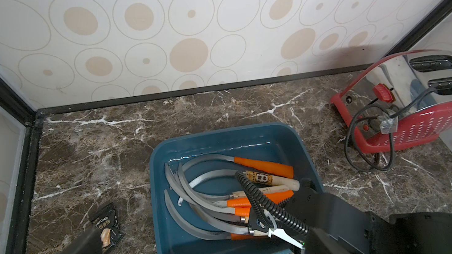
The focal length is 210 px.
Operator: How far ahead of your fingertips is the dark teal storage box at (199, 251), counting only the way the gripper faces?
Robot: 19.7 cm
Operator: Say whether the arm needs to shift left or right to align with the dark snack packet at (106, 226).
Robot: left
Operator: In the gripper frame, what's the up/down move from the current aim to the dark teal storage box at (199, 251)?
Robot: down: 31.3 cm
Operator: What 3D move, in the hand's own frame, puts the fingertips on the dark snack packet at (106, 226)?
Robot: left: 18.9 cm, down: 26.4 cm, forward: 21.1 cm
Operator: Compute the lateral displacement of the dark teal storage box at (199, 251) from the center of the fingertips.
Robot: left: 0.9 cm
